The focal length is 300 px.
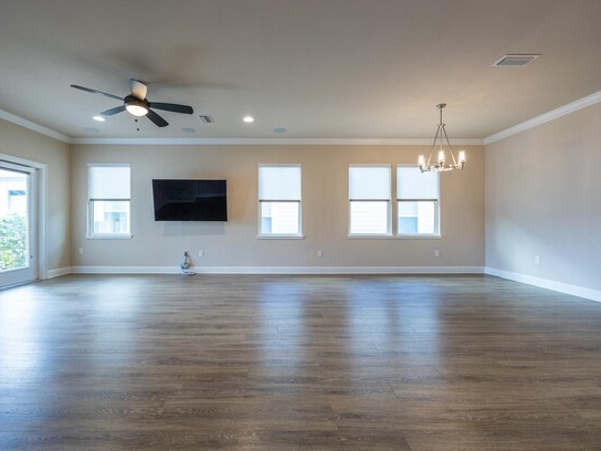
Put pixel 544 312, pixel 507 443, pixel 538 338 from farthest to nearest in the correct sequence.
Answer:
pixel 544 312, pixel 538 338, pixel 507 443

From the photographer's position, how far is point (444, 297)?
181 inches

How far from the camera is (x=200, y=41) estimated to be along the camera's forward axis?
118 inches

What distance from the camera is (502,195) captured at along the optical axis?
6.35 m

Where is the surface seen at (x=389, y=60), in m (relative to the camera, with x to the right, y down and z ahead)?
(0.98, -1.83, 3.41)

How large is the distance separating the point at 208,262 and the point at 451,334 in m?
4.97

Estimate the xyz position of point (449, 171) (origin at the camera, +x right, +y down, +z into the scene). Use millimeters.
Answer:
(3253, -1174, 6789)

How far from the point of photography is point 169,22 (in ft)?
8.88

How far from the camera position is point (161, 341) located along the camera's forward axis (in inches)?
111

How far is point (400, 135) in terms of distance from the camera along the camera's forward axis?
638 cm

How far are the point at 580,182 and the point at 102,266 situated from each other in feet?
29.2

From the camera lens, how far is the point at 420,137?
6563 millimetres

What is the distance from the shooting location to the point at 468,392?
2047mm

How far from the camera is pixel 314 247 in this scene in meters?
6.64

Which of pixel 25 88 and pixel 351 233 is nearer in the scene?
pixel 25 88

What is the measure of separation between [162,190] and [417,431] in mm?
6156

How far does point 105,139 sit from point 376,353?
6837 mm

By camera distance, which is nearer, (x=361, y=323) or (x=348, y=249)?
(x=361, y=323)

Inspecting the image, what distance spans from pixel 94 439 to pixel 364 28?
3635 millimetres

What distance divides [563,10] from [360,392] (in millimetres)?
3520

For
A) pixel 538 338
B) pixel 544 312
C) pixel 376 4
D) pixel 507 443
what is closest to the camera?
pixel 507 443

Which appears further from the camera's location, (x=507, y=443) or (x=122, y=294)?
(x=122, y=294)

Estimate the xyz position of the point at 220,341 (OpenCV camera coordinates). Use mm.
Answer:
(-776, 1111, 2847)
